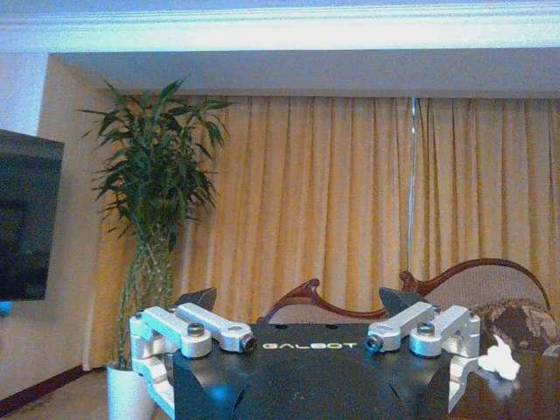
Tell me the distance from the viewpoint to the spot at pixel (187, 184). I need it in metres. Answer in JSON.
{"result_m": 2.17}
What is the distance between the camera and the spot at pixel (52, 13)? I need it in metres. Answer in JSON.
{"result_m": 2.28}
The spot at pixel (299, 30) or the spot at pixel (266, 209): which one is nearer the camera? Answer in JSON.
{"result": "spot at pixel (299, 30)"}
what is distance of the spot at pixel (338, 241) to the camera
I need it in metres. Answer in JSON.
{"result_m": 2.67}
